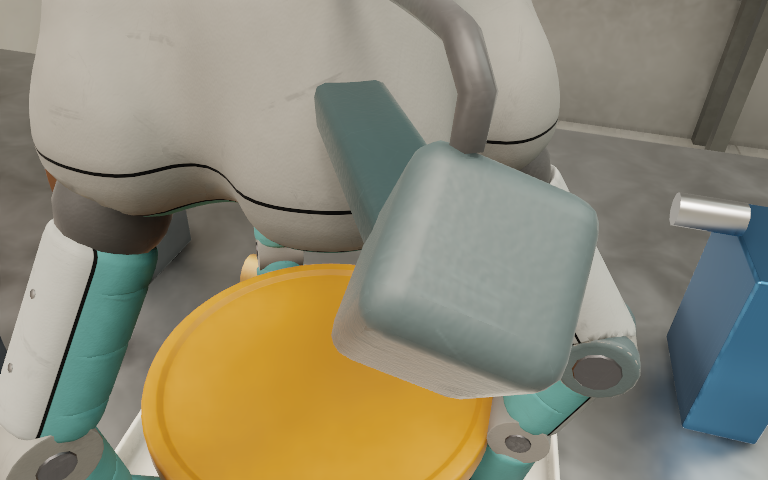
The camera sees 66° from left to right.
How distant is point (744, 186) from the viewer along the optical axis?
0.587 metres

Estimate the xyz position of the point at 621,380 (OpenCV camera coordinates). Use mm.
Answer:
(64, 38, 160)

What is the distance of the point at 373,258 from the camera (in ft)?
0.158

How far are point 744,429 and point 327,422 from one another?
263 millimetres

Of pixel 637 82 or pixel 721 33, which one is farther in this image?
pixel 637 82

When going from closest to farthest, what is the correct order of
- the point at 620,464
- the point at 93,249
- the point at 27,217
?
the point at 93,249, the point at 620,464, the point at 27,217

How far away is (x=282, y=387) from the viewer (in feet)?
0.680

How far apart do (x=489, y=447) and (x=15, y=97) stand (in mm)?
723

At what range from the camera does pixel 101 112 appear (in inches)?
4.02

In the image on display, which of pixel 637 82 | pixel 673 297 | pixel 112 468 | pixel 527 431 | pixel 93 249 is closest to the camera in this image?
pixel 93 249

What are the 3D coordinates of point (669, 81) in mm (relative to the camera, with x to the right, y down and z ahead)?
(1254, -696, 2604)

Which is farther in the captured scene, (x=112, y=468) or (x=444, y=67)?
(x=112, y=468)

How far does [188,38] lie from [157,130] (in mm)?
17

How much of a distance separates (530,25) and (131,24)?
78 millimetres

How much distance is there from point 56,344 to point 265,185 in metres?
0.062

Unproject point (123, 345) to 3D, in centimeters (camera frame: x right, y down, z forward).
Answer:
(-5.8, 2.4, 13.3)

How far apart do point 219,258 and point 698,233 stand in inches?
15.92

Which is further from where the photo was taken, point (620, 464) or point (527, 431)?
point (620, 464)

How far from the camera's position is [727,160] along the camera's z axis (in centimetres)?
63.3

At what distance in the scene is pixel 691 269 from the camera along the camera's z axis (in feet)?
1.546

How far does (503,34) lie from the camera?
0.121 meters

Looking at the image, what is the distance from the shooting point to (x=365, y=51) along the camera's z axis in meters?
0.094

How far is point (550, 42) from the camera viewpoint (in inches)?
104.12
